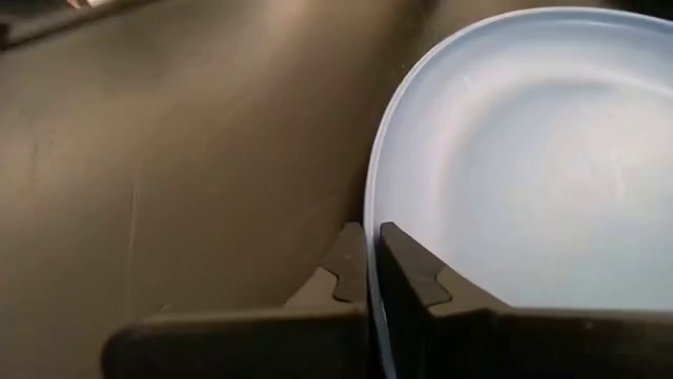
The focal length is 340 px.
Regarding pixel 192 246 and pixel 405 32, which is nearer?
pixel 192 246

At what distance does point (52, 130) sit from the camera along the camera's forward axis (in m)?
0.12

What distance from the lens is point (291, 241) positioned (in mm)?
110

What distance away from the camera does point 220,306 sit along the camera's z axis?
0.324 feet

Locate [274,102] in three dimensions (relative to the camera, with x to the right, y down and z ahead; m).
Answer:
(-0.024, -0.035, 0.134)

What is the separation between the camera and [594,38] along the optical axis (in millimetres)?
162

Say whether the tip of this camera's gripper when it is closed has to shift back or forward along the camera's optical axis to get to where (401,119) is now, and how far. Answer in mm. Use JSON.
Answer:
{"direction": "forward", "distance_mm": 24}

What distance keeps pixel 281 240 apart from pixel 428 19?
138 mm

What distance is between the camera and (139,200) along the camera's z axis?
0.11 m

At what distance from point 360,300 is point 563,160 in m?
0.13

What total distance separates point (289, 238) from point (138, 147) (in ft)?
0.20

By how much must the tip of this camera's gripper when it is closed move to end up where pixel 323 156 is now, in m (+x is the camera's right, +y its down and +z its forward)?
(-0.015, -0.031, 0.017)

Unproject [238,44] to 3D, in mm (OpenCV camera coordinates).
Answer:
(-42, -62, 146)

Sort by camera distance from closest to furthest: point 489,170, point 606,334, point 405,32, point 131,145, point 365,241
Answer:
point 606,334, point 365,241, point 131,145, point 489,170, point 405,32

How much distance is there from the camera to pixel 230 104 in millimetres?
131

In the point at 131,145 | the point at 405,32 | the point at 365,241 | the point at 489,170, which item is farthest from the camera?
the point at 405,32

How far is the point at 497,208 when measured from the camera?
0.430 feet

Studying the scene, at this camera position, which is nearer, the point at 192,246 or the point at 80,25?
the point at 192,246

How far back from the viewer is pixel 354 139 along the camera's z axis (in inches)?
5.20

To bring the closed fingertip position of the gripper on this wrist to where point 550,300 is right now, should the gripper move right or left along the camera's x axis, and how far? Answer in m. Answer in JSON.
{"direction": "right", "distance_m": 0.067}

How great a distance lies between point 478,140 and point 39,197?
0.16 meters

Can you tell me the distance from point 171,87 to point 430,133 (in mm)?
103

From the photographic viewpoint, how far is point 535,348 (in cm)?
3.5

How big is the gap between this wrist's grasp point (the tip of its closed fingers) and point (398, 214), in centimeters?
1.9

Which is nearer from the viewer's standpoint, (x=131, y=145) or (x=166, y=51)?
(x=131, y=145)

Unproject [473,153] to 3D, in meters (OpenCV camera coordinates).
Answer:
(0.057, -0.015, 0.140)
